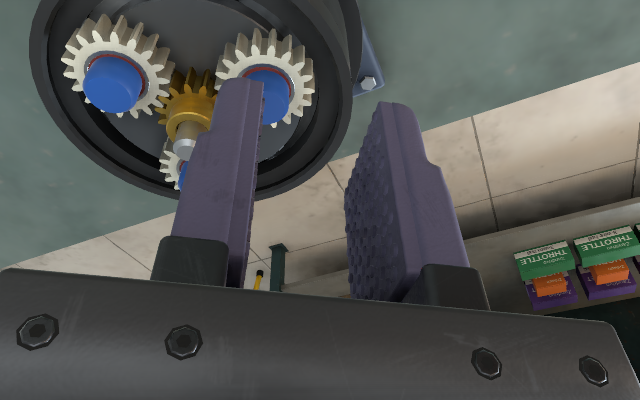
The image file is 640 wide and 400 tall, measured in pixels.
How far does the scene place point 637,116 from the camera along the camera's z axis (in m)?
1.33

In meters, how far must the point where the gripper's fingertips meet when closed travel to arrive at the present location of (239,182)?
0.04

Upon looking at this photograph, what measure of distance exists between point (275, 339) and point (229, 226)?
0.03 metres

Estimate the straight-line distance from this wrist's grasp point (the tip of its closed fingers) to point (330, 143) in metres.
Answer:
0.09

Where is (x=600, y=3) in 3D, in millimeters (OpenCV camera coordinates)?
(147, -103, 243)

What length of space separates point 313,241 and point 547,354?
66.90 inches

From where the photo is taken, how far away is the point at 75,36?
0.563ft

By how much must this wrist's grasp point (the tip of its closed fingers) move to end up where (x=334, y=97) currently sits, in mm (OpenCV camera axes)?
(9, -29, 71)

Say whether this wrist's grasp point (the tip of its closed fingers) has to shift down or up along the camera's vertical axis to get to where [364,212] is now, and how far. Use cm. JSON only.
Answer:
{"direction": "down", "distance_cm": 1.9}

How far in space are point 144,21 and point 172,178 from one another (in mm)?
74

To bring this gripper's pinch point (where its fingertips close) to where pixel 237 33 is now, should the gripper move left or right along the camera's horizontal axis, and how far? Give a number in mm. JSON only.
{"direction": "left", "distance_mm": 29}

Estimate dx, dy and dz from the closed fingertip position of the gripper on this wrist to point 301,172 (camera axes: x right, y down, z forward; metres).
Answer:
(-0.006, 0.002, 0.102)

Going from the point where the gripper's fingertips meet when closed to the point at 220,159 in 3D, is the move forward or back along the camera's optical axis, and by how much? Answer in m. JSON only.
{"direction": "back", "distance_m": 0.038}

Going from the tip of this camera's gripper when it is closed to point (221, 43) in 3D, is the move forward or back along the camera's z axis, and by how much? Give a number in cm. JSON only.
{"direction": "forward", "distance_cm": 5.1}

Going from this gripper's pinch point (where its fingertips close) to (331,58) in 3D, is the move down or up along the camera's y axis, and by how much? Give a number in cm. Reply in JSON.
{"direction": "up", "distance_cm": 4.1}

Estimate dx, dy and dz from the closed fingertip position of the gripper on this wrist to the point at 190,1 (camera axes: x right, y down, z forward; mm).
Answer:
(-44, -57, 38)

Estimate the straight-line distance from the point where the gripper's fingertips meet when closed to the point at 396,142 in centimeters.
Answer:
3.0

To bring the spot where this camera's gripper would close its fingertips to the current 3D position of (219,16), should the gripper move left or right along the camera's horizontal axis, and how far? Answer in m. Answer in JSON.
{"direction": "left", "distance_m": 0.035}

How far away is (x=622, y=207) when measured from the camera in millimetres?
1342

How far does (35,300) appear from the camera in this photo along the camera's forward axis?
2.37 inches
